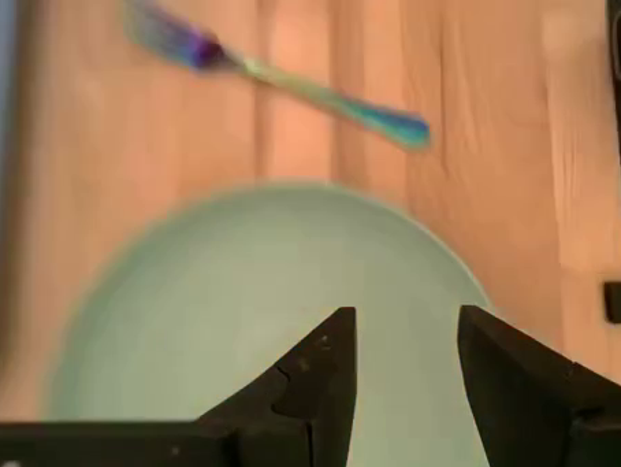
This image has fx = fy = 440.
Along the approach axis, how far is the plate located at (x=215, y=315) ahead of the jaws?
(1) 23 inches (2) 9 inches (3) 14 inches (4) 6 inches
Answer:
4
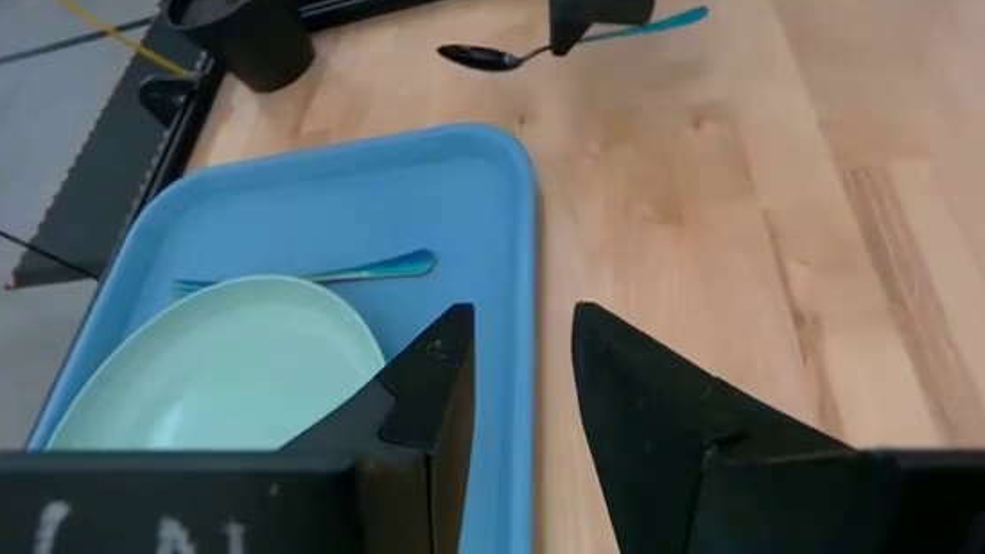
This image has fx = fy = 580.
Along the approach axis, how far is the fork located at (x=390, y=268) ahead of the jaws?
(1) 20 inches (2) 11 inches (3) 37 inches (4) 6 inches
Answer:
2
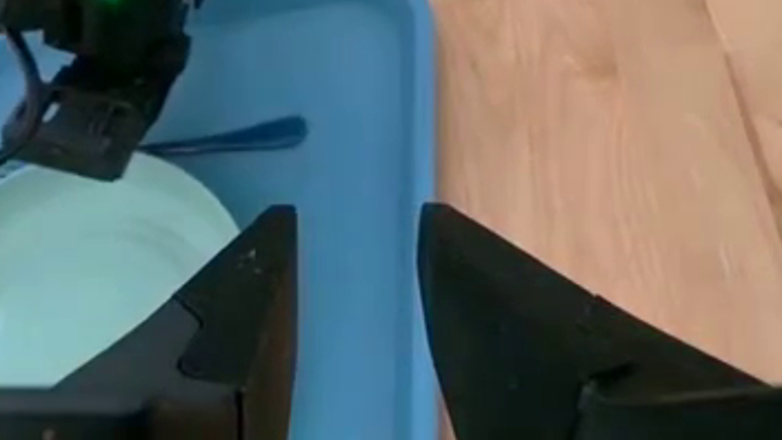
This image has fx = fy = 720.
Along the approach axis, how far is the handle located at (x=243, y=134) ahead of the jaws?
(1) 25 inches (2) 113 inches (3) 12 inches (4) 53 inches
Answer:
3
